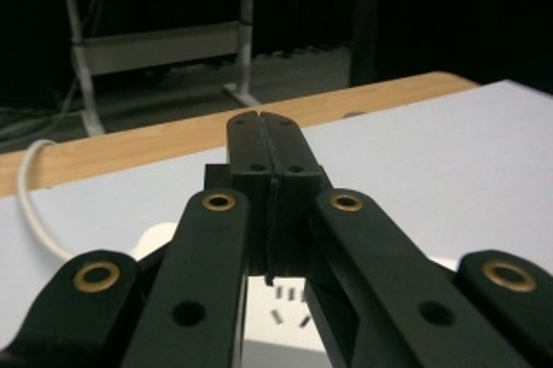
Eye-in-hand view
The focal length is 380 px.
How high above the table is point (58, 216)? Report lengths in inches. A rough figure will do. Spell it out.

Zero inches

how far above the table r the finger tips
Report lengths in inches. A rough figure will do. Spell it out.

Five inches

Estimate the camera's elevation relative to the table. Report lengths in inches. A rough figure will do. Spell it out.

Eight inches

